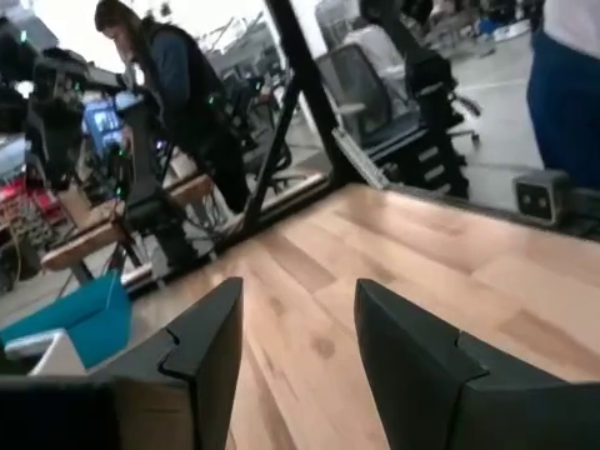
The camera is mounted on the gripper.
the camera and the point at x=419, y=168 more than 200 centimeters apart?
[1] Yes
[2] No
2
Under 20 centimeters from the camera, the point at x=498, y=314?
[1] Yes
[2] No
2
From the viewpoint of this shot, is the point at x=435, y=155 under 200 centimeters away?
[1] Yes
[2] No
1
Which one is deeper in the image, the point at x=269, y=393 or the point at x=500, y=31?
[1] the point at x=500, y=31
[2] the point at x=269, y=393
1
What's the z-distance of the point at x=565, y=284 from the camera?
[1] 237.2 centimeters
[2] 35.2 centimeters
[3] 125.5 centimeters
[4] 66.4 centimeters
2
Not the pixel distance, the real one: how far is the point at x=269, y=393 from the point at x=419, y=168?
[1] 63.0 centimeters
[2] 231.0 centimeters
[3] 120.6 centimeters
1
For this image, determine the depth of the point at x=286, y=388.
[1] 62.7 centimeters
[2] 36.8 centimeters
2
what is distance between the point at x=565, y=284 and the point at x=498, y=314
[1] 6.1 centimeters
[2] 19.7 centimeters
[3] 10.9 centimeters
1
